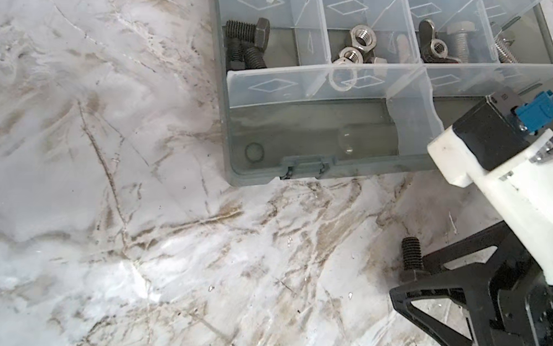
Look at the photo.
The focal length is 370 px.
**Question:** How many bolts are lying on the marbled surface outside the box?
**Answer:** Just one

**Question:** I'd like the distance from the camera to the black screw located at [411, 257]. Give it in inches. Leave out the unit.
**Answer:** 11.3

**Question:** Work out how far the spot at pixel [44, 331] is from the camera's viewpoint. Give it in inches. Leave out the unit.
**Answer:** 9.0

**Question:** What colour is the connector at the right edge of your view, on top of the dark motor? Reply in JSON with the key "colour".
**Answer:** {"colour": "blue"}

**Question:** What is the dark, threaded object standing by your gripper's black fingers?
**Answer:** It is a black bolt.

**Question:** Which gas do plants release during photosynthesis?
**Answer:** Oxygen

